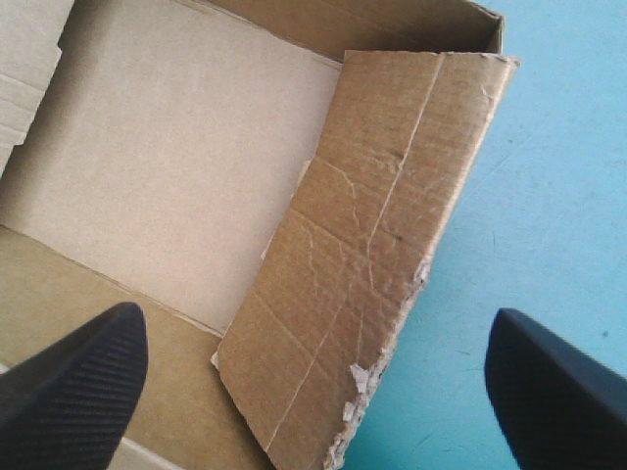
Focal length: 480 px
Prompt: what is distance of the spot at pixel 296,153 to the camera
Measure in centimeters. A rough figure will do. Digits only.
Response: 28

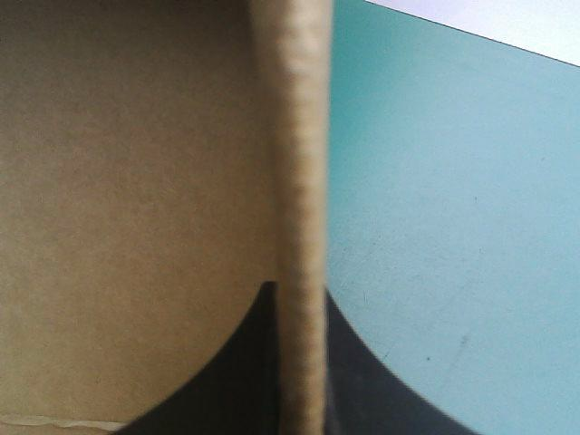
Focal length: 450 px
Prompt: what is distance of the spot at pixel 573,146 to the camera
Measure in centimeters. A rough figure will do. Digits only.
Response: 49

